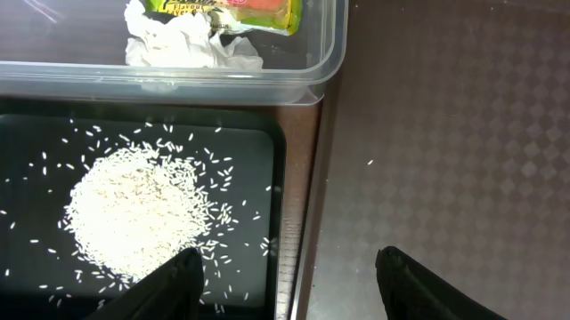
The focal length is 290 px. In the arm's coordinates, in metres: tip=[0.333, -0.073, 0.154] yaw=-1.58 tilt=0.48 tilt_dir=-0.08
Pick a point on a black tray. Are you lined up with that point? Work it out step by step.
Black tray: at (34, 120)
Spot straight below the gripper: (279, 203)
Gap right in the picture ~ -0.216 m
Gap up in the picture ~ 0.072 m
Picture right, in the arm's axes = (cos(yaw), sin(yaw)) = (cos(-1.58), sin(-1.58)) = (-0.009, -1.000)
Picture up, in the arm's axes = (-sin(yaw), cos(yaw)) = (1.000, -0.009)
Move = gap right * picture right + gap up * picture up = -0.216 * (-0.009, -1.000) + 0.072 * (1.000, -0.009) = (0.074, 0.215) m
New position = tip + move = (0.333, -0.073) + (0.074, 0.215) = (0.407, 0.142) m
Distance to move = sqrt(0.074**2 + 0.215**2) = 0.227 m
Lined up (within 0.02 m)? 0.227 >= 0.02, so no
